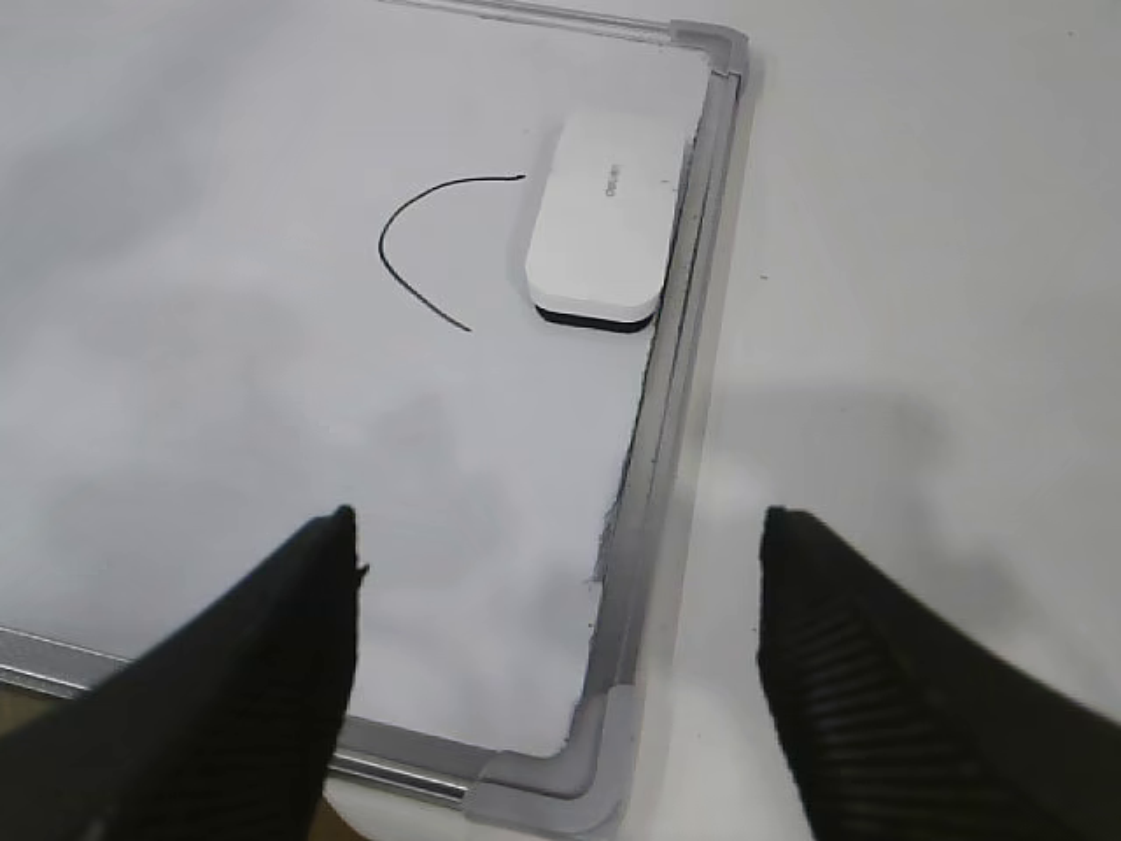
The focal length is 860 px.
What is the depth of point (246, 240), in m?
0.419
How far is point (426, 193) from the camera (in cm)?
44.0
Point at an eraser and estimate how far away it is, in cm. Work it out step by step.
Position in the image: (605, 221)
Edge pixels: (541, 201), (674, 226)
Apparent span = √((674 - 541)² + (226 - 201)²) = 135 px
Physical span ≈ 6.2 cm
Depth = focal length × physical span / apparent span = 860 × 6.2 / 135 = 39.5 cm
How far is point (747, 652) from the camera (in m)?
0.314
